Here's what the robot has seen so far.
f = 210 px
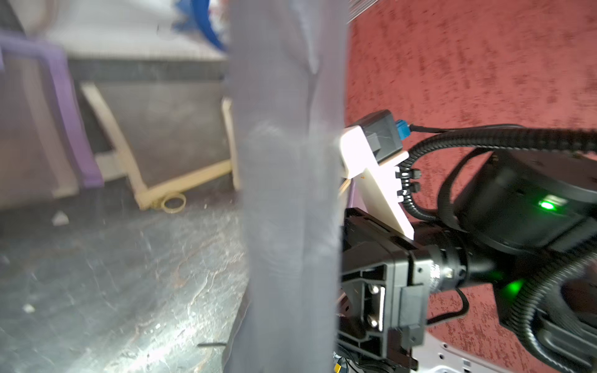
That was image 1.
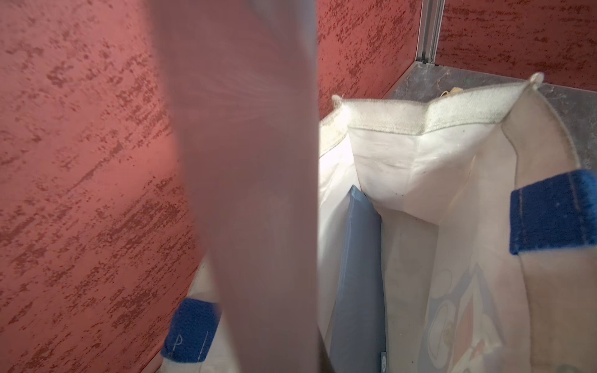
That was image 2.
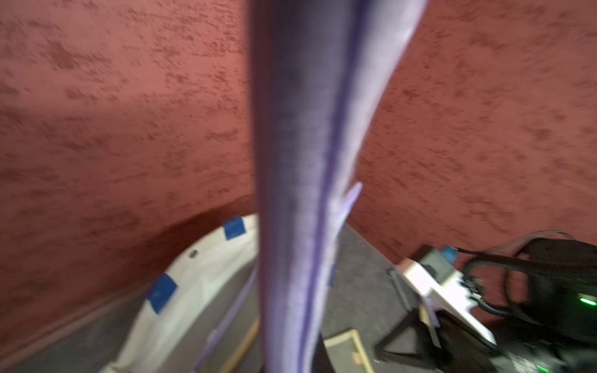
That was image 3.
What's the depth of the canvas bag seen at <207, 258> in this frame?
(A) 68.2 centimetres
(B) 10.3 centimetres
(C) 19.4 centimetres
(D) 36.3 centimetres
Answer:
D
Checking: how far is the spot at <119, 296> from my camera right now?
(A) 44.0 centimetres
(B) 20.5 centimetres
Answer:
A
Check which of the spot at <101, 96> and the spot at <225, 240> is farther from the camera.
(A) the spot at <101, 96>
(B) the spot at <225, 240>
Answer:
B
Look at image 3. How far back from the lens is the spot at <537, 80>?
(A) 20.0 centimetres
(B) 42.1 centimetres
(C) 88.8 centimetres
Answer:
B
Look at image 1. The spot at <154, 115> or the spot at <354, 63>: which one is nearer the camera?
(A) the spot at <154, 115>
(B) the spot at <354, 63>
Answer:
A
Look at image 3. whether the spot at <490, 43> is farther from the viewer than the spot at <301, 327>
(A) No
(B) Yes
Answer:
B
